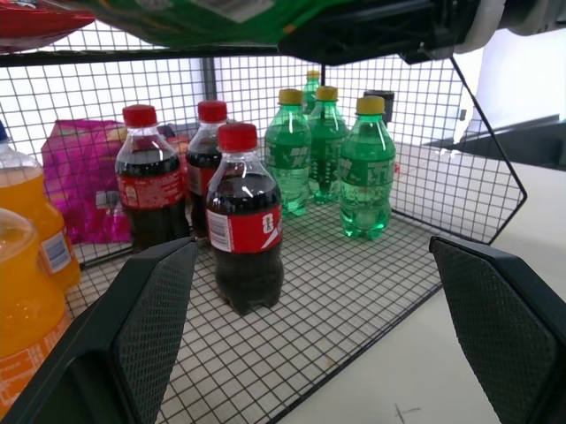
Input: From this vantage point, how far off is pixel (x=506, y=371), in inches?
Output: 2.7 inches from the camera.
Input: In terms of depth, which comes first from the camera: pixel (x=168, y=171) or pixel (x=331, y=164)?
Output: Looks like pixel (x=168, y=171).
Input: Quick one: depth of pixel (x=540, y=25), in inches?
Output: About 7.2 inches.
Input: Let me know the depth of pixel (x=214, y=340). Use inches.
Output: It's about 10.7 inches away.
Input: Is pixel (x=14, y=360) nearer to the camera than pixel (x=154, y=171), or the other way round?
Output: pixel (x=14, y=360)
